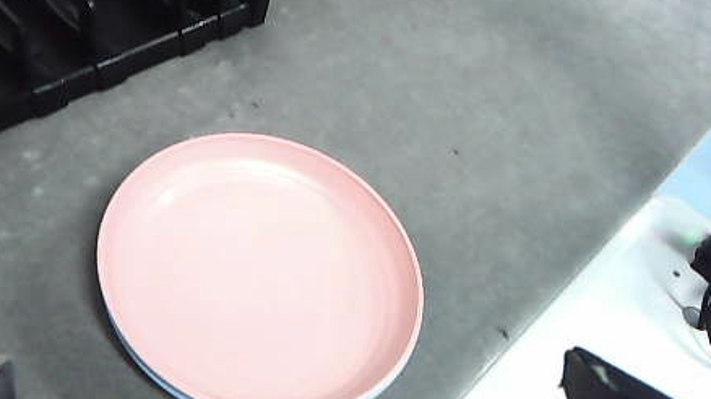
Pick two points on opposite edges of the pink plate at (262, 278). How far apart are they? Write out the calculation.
True size ≈ 20.3 cm
Edges: (101, 225), (418, 331)
Size in the image = √((418 - 101)² + (331 - 225)²) = 334 px
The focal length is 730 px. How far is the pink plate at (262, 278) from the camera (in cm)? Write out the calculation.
Depth = focal length × true size / size in the image = 730 × 20.3 / 334 = 44.4 cm
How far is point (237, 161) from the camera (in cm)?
51.3
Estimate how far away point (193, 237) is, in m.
0.48
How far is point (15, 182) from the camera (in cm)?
48.2
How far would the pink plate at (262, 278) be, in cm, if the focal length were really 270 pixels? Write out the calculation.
Depth = focal length × true size / size in the image = 270 × 20.3 / 334 = 16.4 cm
